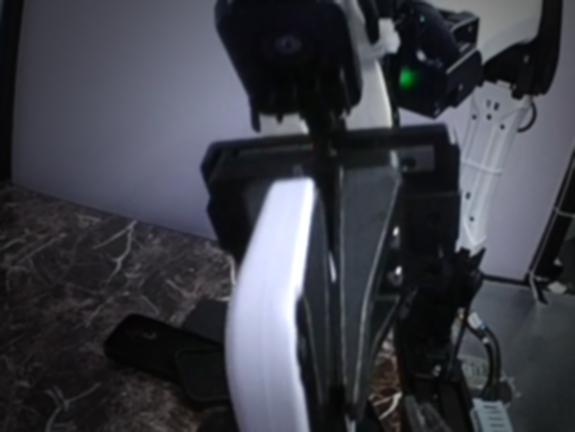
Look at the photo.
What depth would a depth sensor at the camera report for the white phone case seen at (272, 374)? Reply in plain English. The camera is separated from the white phone case seen at (272, 374) by 74 mm.
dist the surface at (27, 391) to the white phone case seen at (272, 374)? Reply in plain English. The surface at (27, 391) and the white phone case seen at (272, 374) sit about 439 mm from each other.
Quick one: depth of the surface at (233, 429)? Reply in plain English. From the look of it, the surface at (233, 429) is 90 mm from the camera.
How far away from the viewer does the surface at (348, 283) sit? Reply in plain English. The scene depth at the surface at (348, 283) is 146 mm.
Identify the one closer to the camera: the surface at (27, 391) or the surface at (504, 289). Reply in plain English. Of the surface at (27, 391) and the surface at (504, 289), the lower depth value goes to the surface at (27, 391).
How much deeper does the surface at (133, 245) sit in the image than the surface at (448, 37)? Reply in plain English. Subtracting the depth of the surface at (448, 37) from that of the surface at (133, 245) gives 449 mm.
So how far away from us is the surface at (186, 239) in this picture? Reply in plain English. The picture puts the surface at (186, 239) at a depth of 752 mm.
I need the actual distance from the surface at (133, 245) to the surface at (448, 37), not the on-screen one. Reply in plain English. The straight-line distance between the surface at (133, 245) and the surface at (448, 37) is 569 mm.
